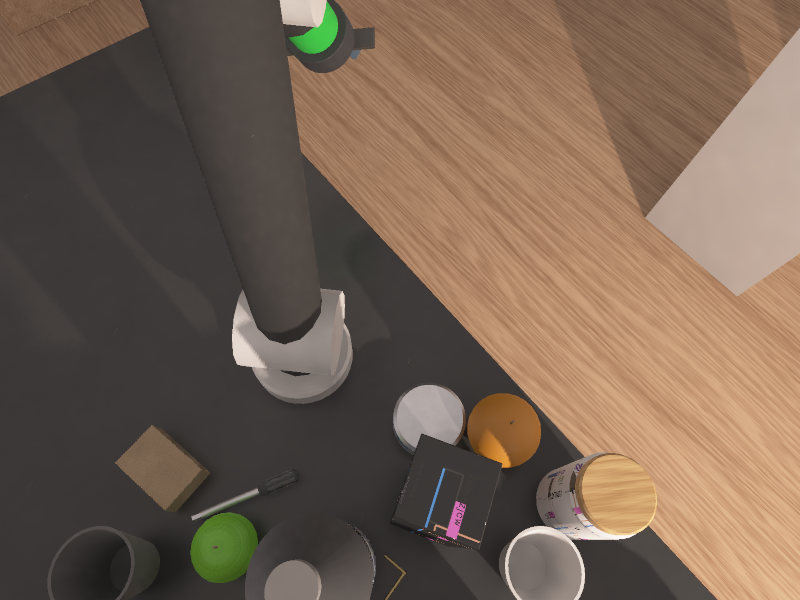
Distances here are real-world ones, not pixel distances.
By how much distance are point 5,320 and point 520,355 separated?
1.040 m

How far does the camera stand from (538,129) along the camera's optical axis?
1632mm

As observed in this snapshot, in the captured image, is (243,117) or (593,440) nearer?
(243,117)

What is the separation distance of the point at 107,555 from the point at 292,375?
0.871 ft

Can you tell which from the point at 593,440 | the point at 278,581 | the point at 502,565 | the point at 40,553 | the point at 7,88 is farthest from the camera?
the point at 7,88

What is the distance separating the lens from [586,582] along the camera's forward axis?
0.581 m

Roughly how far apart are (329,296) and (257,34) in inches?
12.31

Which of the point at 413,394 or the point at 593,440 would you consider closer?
the point at 413,394

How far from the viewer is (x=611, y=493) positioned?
18.96 inches

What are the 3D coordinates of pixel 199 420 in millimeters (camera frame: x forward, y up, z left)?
(640, -145, 242)

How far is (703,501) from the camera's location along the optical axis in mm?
1197

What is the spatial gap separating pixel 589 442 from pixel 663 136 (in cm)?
99.5

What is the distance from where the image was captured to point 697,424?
4.164 feet

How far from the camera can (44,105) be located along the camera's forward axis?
83.4 centimetres

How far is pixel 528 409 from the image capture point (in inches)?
23.22

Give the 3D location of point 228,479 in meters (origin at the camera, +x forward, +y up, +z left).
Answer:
(0.614, -0.207, 0.198)

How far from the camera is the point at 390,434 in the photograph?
640mm
